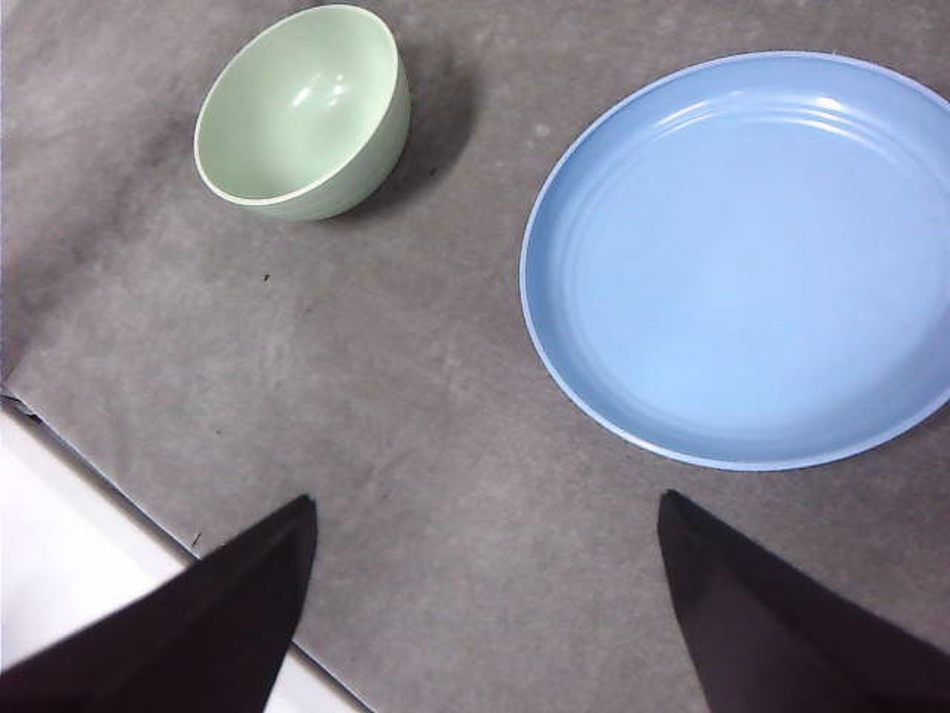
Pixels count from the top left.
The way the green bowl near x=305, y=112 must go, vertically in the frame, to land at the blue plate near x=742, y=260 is down.
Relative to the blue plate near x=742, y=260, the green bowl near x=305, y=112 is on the left in the image.
